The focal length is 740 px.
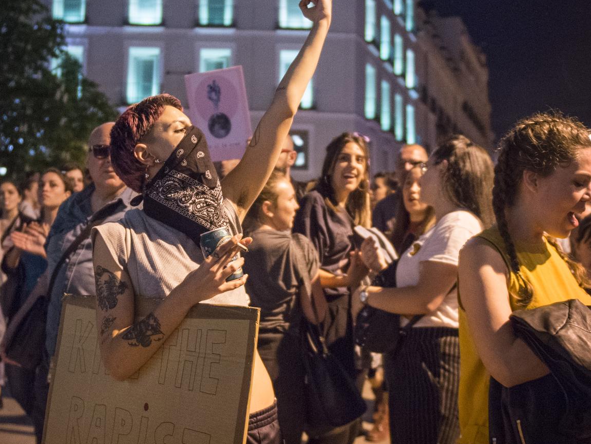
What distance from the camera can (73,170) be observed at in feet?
22.6

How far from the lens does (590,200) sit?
234 centimetres

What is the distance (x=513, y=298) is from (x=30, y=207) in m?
7.54

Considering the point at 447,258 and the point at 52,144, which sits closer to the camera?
the point at 447,258

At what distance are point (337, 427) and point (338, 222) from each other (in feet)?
4.83

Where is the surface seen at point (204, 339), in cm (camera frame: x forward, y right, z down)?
(198, -24, 31)

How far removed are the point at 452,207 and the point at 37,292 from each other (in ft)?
7.54

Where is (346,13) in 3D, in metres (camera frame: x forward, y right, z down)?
(32.91, 2.22, -9.12)

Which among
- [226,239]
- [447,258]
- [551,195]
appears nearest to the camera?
[226,239]

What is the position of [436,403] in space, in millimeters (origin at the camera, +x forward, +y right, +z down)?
(3282, 597, 775)

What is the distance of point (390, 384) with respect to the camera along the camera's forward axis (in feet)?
11.4

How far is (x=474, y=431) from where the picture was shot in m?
2.46

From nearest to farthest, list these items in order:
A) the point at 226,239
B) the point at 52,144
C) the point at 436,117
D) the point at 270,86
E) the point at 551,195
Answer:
the point at 226,239 < the point at 551,195 < the point at 52,144 < the point at 270,86 < the point at 436,117

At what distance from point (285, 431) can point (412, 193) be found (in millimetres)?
1802

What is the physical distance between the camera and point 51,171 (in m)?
5.62

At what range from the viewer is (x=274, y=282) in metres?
3.86

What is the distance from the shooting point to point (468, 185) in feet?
11.1

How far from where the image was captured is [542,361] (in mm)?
2041

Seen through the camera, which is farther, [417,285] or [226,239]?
[417,285]

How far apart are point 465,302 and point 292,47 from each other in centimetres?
3137

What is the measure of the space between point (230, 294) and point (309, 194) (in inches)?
103

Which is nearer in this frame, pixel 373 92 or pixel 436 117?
pixel 373 92

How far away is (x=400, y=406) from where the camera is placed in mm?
3352
